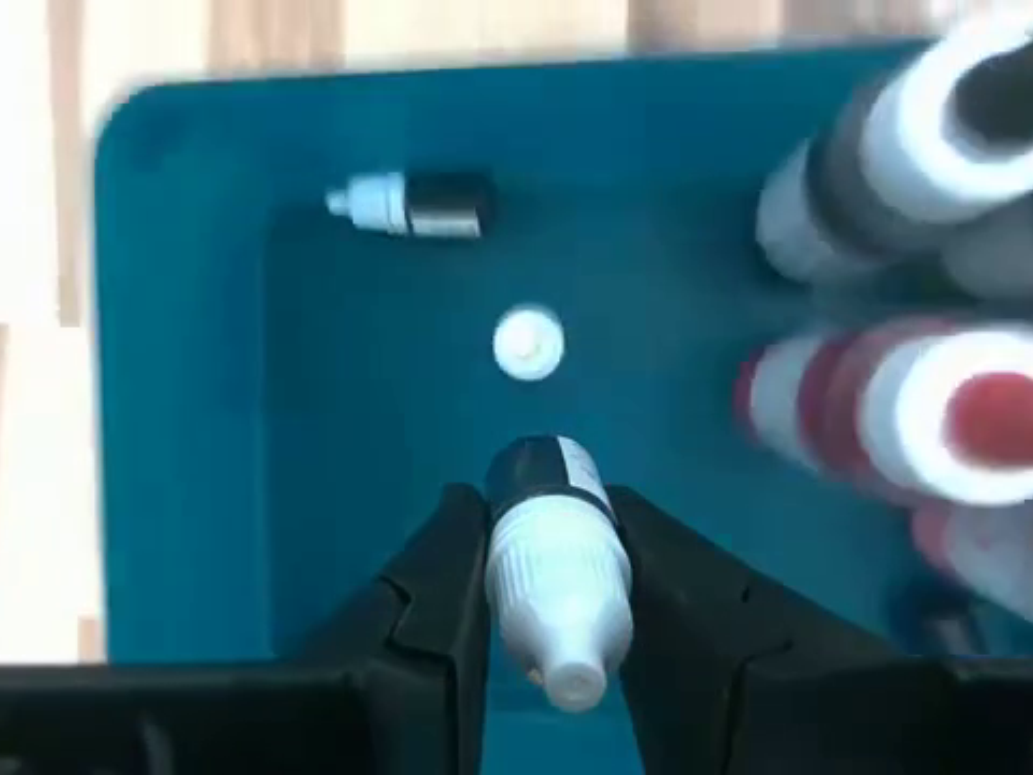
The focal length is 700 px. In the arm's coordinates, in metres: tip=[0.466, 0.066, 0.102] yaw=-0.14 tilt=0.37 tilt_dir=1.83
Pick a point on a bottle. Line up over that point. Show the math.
Bottle: pixel (556, 556)
Spot straight below the gripper: (542, 509)
Error right in the image ~ 0.004 m
Error up in the image ~ 0.001 m
Image right, in the arm's axes = (cos(yaw), sin(yaw)) = (cos(-0.14), sin(-0.14)) = (0.990, -0.140)
Image up, in the arm's axes = (-sin(yaw), cos(yaw)) = (0.140, 0.990)
Move = error right * image right + error up * image up = 0.004 * (0.990, -0.140) + 0.001 * (0.140, 0.990) = (0.004, 0.000) m
Goal = tip + move = (0.466, 0.066) + (0.004, 0.000) = (0.470, 0.066) m
Distance to move = sqrt(0.004**2 + 0.000**2) = 0.004 m
Lined up before the move (within 0.02 m)? 0.004 < 0.02, so yes
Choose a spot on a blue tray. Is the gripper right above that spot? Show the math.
Blue tray: pixel (308, 397)
Spot straight below the gripper: (542, 509)
Error right in the image ~ -0.081 m
Error up in the image ~ 0.014 m
Image right, in the arm's axes = (cos(yaw), sin(yaw)) = (cos(-0.14), sin(-0.14)) = (0.990, -0.140)
Image up, in the arm's axes = (-sin(yaw), cos(yaw)) = (0.140, 0.990)
Move = error right * image right + error up * image up = -0.081 * (0.990, -0.140) + 0.014 * (0.140, 0.990) = (-0.078, 0.025) m
Goal = tip + move = (0.466, 0.066) + (-0.078, 0.025) = (0.388, 0.091) m
Distance to move = sqrt((-0.078)**2 + 0.025**2) = 0.082 m
Lined up (within 0.02 m)? 0.082 >= 0.02, so no
